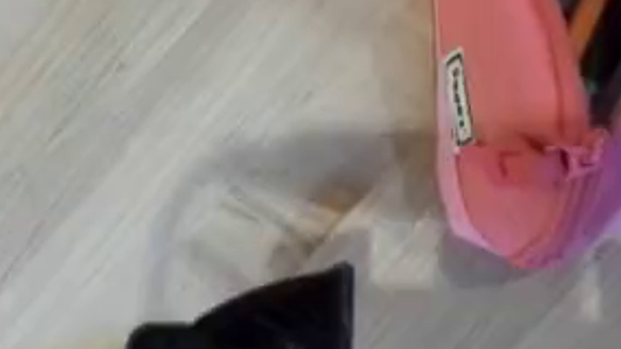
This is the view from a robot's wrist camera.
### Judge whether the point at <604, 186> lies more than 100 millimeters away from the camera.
Yes.

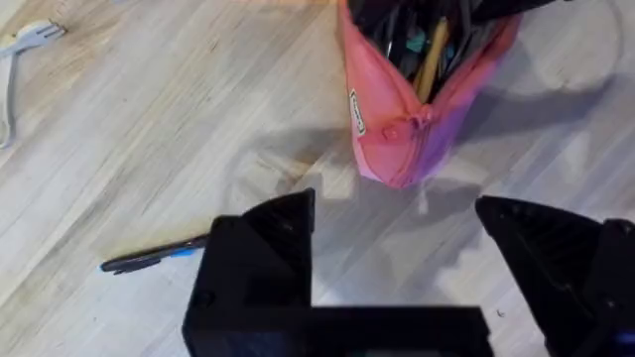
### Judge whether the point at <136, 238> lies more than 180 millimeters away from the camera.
Yes.

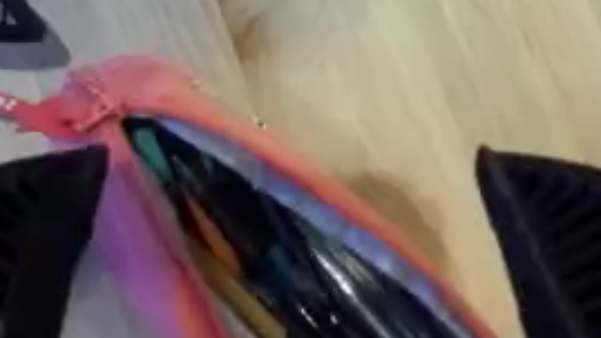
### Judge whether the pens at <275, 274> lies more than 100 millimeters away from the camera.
Yes.

